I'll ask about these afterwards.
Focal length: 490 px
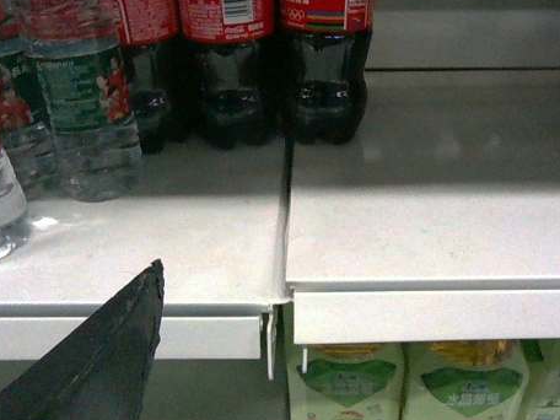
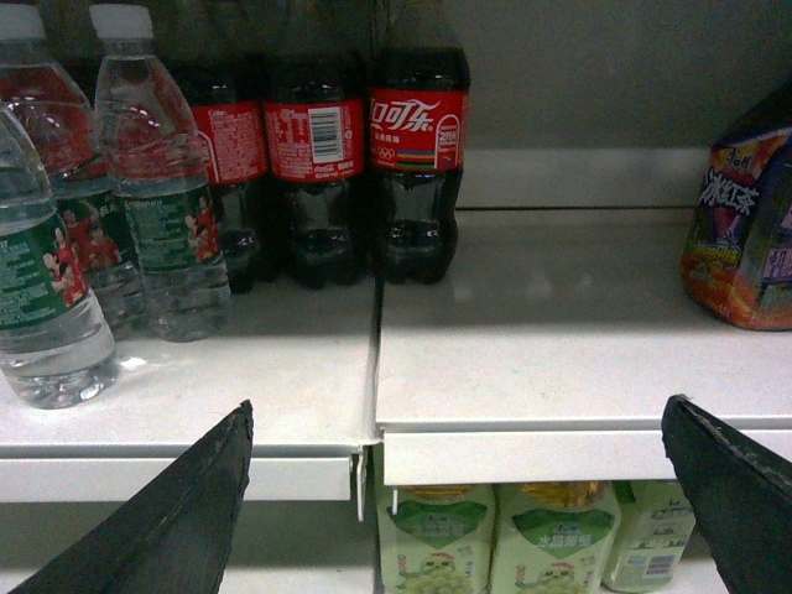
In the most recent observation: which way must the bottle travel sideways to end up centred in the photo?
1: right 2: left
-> 1
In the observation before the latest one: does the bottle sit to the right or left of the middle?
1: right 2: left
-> 2
